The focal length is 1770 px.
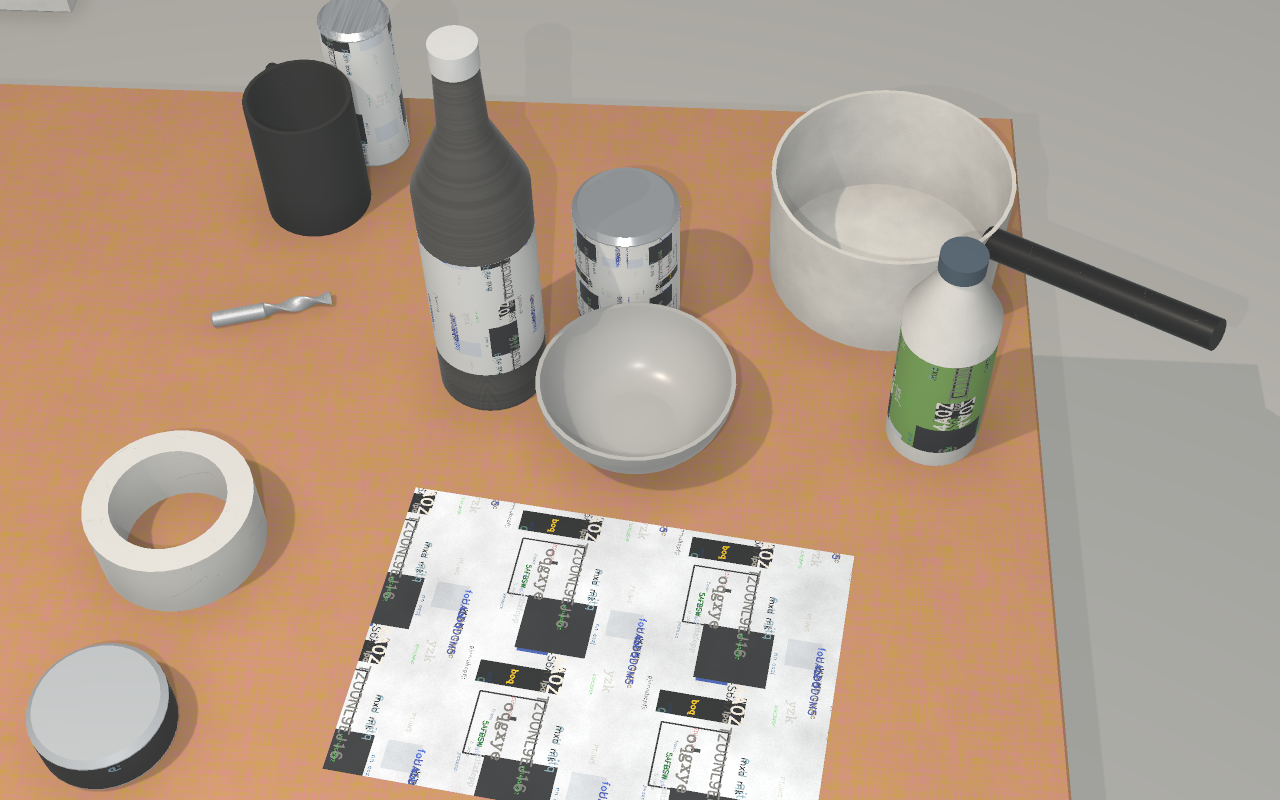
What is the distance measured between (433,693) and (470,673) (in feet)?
0.086

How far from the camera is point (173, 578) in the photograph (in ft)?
3.649

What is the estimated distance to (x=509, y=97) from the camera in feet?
8.077

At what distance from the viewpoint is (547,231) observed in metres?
1.339

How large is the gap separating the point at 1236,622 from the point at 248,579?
1203 millimetres

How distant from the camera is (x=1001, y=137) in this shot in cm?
139.3

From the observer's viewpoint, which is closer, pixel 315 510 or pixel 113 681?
pixel 113 681

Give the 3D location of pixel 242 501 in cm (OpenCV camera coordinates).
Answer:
(-25.4, 6.5, 113.5)

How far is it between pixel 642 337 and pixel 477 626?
9.51 inches

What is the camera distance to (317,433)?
122.7 cm

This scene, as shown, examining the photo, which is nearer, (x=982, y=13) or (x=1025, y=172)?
(x=1025, y=172)

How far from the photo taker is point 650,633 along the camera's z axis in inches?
44.35

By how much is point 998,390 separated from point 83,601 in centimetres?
63.3

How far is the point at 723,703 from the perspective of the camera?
1.095 meters

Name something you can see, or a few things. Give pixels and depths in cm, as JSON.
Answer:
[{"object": "pot", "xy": [905, 209], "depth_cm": 134.2}]

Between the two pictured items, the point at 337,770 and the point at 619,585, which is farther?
the point at 619,585

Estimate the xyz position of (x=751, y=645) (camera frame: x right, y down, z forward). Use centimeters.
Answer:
(7.0, 15.5, 112.0)

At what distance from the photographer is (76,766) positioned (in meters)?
1.041
